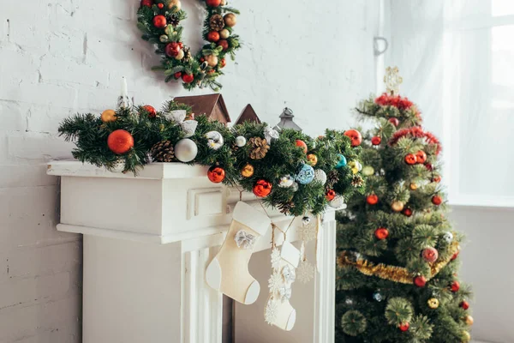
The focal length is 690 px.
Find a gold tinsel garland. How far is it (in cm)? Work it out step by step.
Position in the image: (392, 269)
Edges: (340, 267), (451, 260)
Size in pixels = √((451 − 340)² + (267 − 260)²) = 111 px
Physical size ≈ 53.1 cm
Distance = focal length × physical size ÷ size in pixels = 690 × 53.1 ÷ 111 = 330.1 cm
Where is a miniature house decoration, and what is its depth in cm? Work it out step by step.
Position in the image: (207, 106)
Edges: (175, 97), (230, 116)
Size in pixels = √((230 − 175)² + (116 − 97)²) = 58 px
Physical size ≈ 20.4 cm
Distance = focal length × physical size ÷ size in pixels = 690 × 20.4 ÷ 58 = 242.7 cm
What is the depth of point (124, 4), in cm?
253.2
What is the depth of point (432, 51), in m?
4.229
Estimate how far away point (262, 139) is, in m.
2.156
